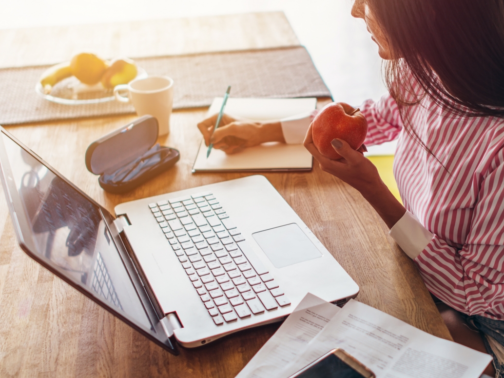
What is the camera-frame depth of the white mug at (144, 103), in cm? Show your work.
Edge pixels: (114, 94), (173, 94)
True span across the line of sight ≈ 13.3 cm
Span in pixels = 173 - 114 = 59 px
Focal length ≈ 530 px
Depth = focal length * true span / span in pixels = 530 * 13.3 / 59 = 119.5 cm
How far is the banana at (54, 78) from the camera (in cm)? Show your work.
Edge pixels: (41, 86), (70, 64)
True span across the line of sight ≈ 9.8 cm
Span in pixels = sqrt((70 - 41)^2 + (86 - 64)^2) = 36 px
Depth = focal length * true span / span in pixels = 530 * 9.8 / 36 = 144.3 cm
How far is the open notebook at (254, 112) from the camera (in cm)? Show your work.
Edge pixels: (196, 156), (312, 157)
True span across the line of sight ≈ 24.7 cm
Span in pixels = sqrt((312 - 196)^2 + (157 - 156)^2) = 116 px
Depth = focal length * true span / span in pixels = 530 * 24.7 / 116 = 112.9 cm
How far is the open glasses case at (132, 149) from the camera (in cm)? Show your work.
Edge pixels: (87, 167), (158, 125)
True span across the line of sight ≈ 16.3 cm
Span in pixels = sqrt((158 - 87)^2 + (167 - 125)^2) = 82 px
Depth = focal length * true span / span in pixels = 530 * 16.3 / 82 = 105.4 cm
